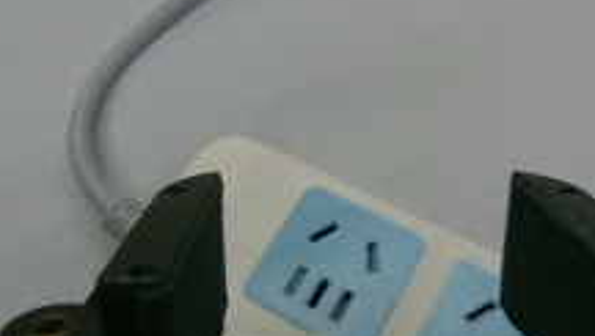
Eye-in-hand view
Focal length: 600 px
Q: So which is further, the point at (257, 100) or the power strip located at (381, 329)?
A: The point at (257, 100), it's more distant.
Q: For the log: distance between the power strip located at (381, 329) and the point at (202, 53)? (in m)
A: I'd say 0.128 metres.
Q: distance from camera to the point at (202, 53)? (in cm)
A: Depth: 22.1 centimetres.
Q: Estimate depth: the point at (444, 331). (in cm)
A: 13.4 centimetres from the camera.
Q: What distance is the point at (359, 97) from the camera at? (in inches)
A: It's about 8.0 inches away.
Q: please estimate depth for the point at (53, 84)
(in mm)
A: That's 223 millimetres.
